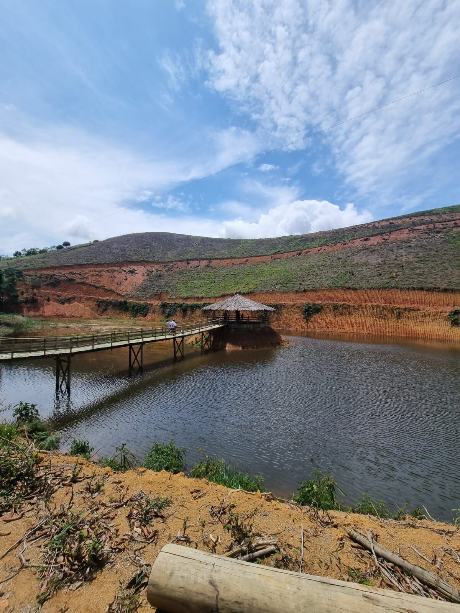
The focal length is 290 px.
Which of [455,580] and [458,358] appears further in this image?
[458,358]

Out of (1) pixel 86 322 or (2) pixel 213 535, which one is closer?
(2) pixel 213 535

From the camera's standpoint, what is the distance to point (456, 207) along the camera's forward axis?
62.9 meters

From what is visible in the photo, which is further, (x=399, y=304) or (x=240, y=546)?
(x=399, y=304)

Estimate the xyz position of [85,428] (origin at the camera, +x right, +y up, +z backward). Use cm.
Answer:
(-530, -447, -1071)

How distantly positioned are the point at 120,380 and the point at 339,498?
1314 centimetres

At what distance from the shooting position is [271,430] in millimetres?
10219

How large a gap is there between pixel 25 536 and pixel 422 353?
2588 centimetres

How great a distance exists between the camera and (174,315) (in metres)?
46.5

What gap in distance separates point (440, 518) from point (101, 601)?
6.72 meters

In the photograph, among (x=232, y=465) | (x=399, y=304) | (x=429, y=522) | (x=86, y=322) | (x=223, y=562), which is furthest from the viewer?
(x=86, y=322)

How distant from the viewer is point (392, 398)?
1301 cm

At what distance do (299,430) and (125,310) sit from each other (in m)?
44.3

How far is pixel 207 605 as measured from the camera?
2734 mm

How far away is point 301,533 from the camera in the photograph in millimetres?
4250

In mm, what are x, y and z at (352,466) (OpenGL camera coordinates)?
(3387, -4425, -8094)

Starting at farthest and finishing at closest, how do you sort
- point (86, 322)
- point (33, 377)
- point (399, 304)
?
point (86, 322) > point (399, 304) > point (33, 377)

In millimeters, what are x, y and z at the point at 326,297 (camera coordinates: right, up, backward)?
(12804, 1192, -38719)

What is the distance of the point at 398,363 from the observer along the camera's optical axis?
19547mm

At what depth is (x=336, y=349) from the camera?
24.7 metres

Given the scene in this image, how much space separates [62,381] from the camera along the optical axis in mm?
14703

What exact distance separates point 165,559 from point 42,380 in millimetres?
17345

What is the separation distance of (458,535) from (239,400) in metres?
9.04
